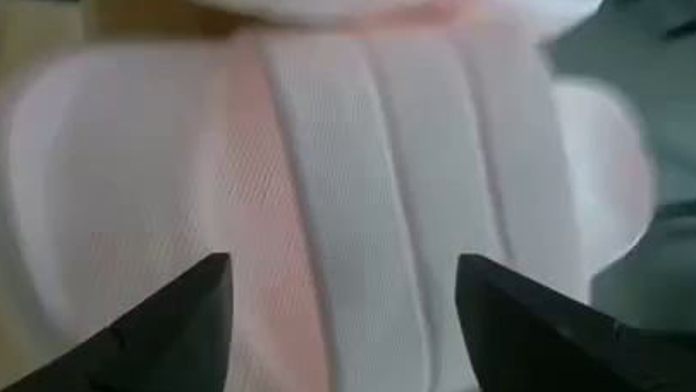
Q1. Need depth of point 158,367 from the camera. Round it.
A1. Looks like 7 cm.

Q2. Which one's nearer, point 691,286 or point 61,298?
A2. Closer: point 61,298

Q3. When you look at this picture and think about how far things are from the camera, which would you say is nearer, point 284,119 or point 193,286?
A3. That's point 193,286.

Q4. Is point 54,286 more than 20 cm from where the picture was taken? Return a boolean.
A4. False

Q5. Point 31,215 — depth? Round it.
A5. I'd estimate 11 cm.

Q6. Compute the norm of the vector from point 691,286 to point 193,286. Round it.
A6. Just about 316 cm.

